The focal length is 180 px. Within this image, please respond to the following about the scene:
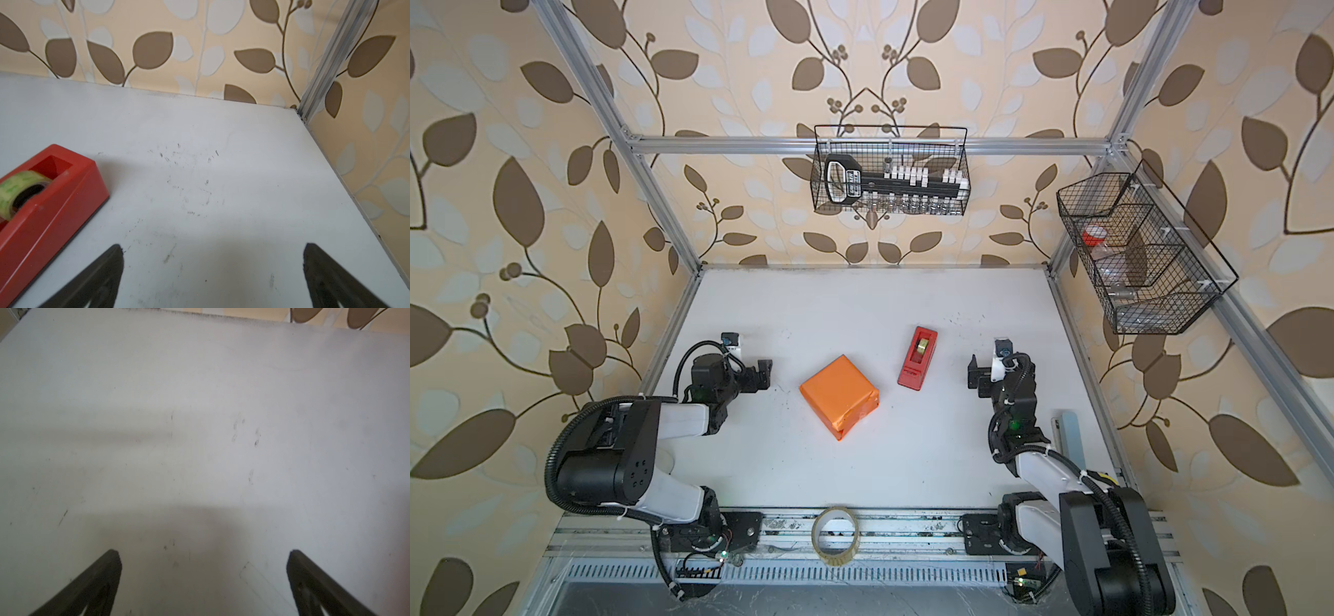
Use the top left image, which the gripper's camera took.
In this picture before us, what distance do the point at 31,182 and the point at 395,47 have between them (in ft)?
1.801

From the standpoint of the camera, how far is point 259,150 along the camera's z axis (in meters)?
0.352

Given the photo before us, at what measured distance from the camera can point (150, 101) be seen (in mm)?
427

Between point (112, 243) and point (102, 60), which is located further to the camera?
point (102, 60)

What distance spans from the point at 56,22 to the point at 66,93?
0.149 metres

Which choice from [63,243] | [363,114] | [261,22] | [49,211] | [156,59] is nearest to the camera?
[49,211]

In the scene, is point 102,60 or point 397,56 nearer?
point 397,56

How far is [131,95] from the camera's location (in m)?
0.438

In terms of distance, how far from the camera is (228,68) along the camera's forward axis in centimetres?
45.8

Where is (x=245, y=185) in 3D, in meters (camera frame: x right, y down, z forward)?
(0.066, 0.046, 0.289)

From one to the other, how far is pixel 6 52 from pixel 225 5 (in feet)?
1.748

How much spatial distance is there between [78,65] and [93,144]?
27.9cm

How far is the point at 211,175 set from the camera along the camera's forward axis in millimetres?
295

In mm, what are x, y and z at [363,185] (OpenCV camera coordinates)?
(310, 57, 339)

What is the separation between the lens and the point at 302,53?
436 mm

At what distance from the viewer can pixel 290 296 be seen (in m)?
0.191

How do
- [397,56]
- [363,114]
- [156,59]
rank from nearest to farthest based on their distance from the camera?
[397,56]
[363,114]
[156,59]

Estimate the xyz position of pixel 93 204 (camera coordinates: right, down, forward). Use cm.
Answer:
(-13.0, 5.4, 21.8)

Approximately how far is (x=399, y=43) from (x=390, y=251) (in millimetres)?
331

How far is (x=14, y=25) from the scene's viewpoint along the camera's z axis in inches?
16.52

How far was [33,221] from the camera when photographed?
159mm

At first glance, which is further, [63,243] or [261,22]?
[261,22]

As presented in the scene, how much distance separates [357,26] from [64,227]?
605 millimetres
